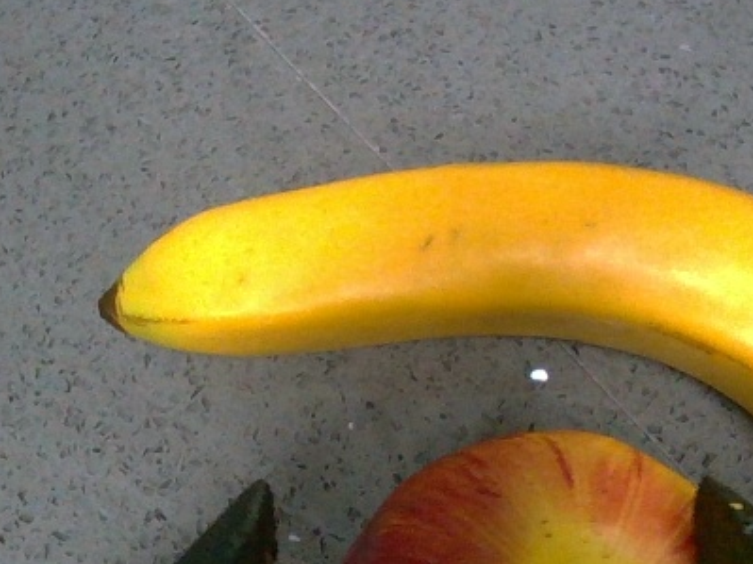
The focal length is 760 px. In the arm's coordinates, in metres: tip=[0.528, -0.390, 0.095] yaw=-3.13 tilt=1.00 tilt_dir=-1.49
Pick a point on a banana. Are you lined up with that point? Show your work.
Banana: at (676, 268)
Going straight down, the gripper lands at: (466, 494)
Offset right in the picture ≈ 0.040 m
Offset up in the picture ≈ 0.049 m
Picture right, in the arm's axes = (cos(yaw), sin(yaw)) = (cos(-3.13), sin(-3.13)) = (-1.000, -0.012)
Picture up, in the arm's axes = (-sin(yaw), cos(yaw)) = (0.012, -1.000)
Move = offset right × picture right + offset up × picture up = 0.040 × (-1.000, -0.012) + 0.049 × (0.012, -1.000) = (-0.039, -0.049) m
New position = tip + move = (0.528, -0.390) + (-0.039, -0.049) = (0.489, -0.439) m
Distance to move = √((-0.039)² + (-0.049)²) = 0.063 m
Lined up (within 0.02 m)? 0.063 ≥ 0.02, so no
